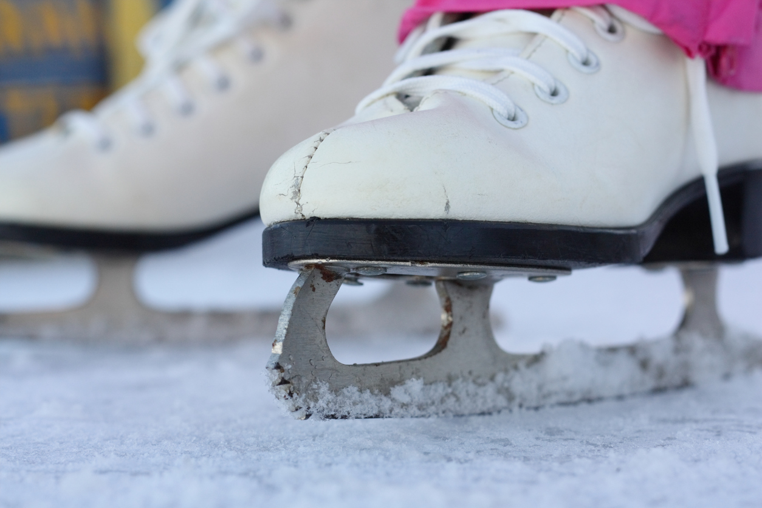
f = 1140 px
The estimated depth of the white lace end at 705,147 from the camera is 15.5 inches.
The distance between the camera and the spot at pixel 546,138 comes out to 13.8 inches.
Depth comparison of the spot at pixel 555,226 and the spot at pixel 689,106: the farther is the spot at pixel 689,106.
